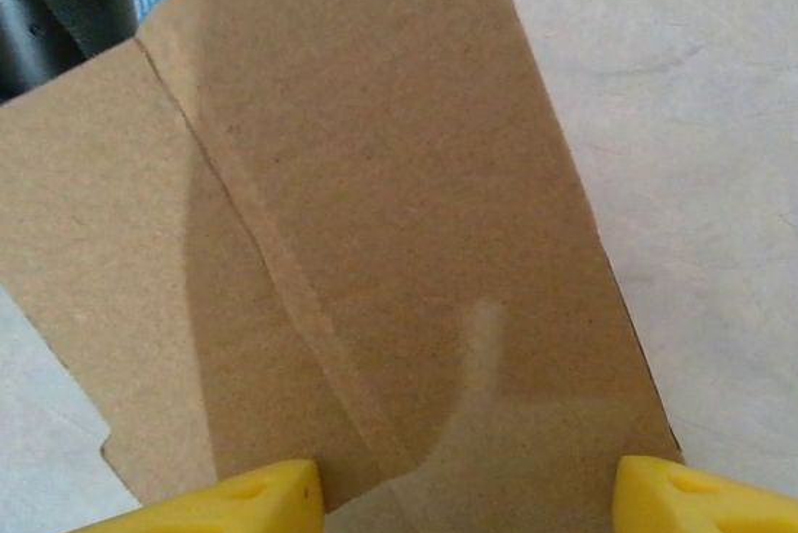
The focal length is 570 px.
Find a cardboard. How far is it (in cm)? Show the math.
Position in the image: (298, 228)
Opposite edges: (101, 409), (592, 223)
Size in the image = √((592 - 101)² + (409 - 223)²) = 525 px
Real size ≈ 8.4 cm
Depth = focal length · real size / size in the image = 570 · 8.4 / 525 = 9.1 cm
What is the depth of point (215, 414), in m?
0.093
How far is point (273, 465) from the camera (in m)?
0.088
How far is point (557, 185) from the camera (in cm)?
8.5
